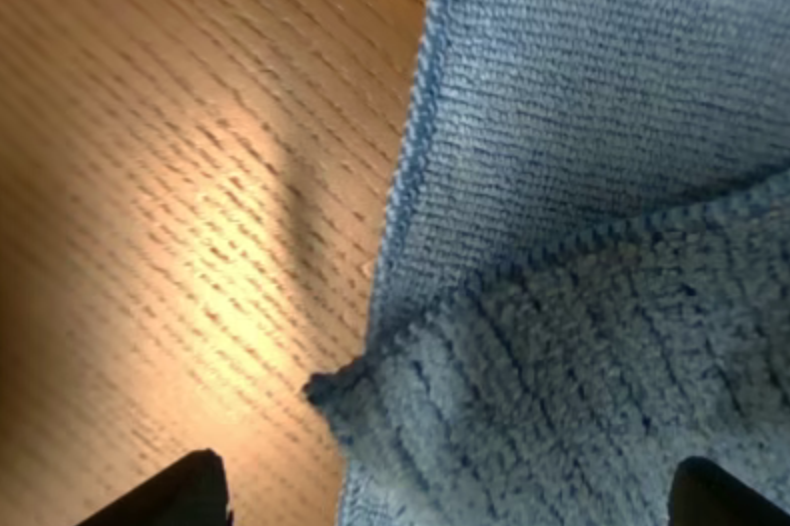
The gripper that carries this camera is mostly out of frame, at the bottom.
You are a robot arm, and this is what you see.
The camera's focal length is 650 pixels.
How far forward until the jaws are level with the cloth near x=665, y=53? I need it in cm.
around 3.1cm
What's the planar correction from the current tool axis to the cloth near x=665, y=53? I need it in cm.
3.3cm to the right, then 6.0cm up
